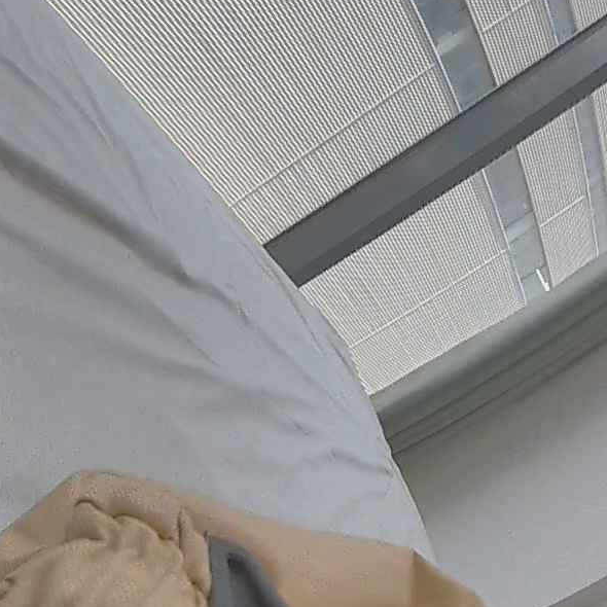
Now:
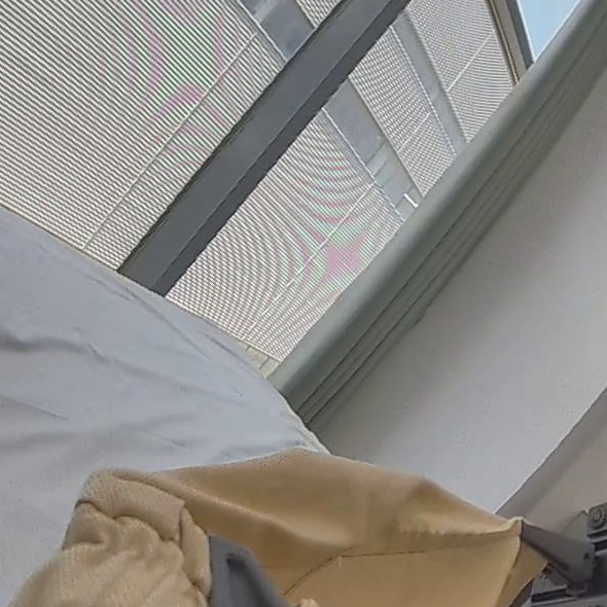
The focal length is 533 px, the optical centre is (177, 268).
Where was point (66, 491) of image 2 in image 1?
[208, 432]
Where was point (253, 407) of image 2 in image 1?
[357, 422]
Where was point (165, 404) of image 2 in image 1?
[291, 386]
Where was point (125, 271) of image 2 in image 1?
[266, 251]
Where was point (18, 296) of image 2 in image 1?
[186, 234]
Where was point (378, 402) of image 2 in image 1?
[460, 463]
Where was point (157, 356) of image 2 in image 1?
[290, 339]
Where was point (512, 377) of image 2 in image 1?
[602, 483]
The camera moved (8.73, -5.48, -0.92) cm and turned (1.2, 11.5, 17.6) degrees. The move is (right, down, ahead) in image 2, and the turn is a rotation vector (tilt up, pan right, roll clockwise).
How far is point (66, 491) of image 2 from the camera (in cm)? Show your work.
Same point in image 1: (208, 432)
Lens distortion: too large to triangulate
Estimated depth: about 48.9 cm
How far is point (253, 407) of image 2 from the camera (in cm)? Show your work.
Same point in image 1: (357, 422)
Lens distortion: too large to triangulate
Estimated depth: about 123.0 cm
